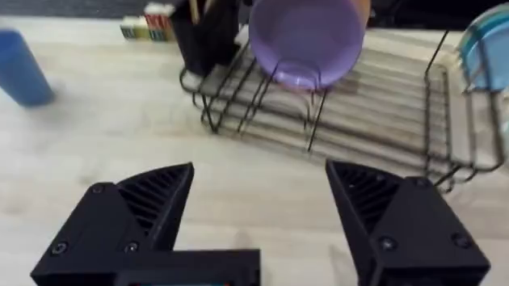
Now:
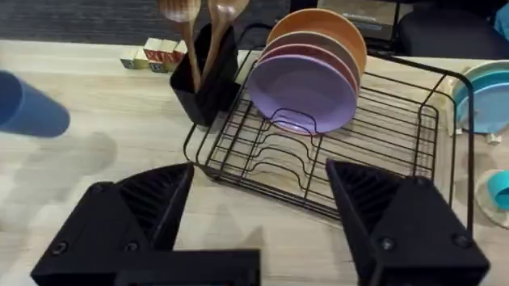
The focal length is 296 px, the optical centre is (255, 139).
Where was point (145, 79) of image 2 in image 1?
[145, 48]
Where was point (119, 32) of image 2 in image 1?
hidden
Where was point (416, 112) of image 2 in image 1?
[423, 74]
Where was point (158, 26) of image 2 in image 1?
hidden
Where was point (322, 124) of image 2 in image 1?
[327, 73]
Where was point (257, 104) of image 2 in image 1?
[258, 58]
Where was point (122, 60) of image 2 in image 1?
[122, 29]
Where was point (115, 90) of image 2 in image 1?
[113, 56]
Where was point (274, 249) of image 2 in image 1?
[276, 196]
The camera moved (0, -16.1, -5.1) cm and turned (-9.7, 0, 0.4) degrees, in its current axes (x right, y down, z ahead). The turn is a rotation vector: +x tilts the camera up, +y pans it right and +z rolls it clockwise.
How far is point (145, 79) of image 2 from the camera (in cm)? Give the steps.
In image 1: (145, 48)
Lens distortion: small
Corrected for the turn = (145, 48) rotated by (9.7, 0, -0.4) degrees = (136, -10)
Parallax in y = -10 - 79 = -89 px
Pixels from centre = -10 - 139 = -149 px
Depth = (focal length * move down - pixels from centre * move ahead) / parallax = (296 * (-16.1) - (-149) * (-5.1)) / (-89) = (-4765.6 - 759.9) / (-89) = -5525.5 / (-89) = 62.1 cm
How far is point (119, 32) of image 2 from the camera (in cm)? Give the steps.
In image 1: hidden, so can't triangulate
Depth ~ 175.8 cm
